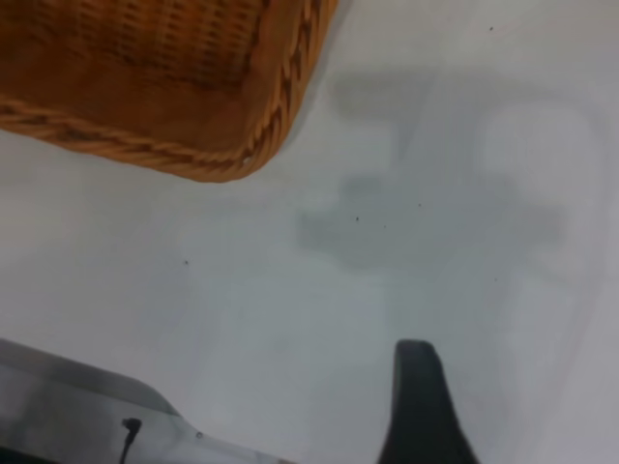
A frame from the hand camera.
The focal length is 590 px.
In camera coordinates, the point at 361,207 has a depth of 36cm.
In camera coordinates, the basket at 193,154 has a depth of 26cm.
In camera coordinates, the point at 393,130 has a depth of 35cm.
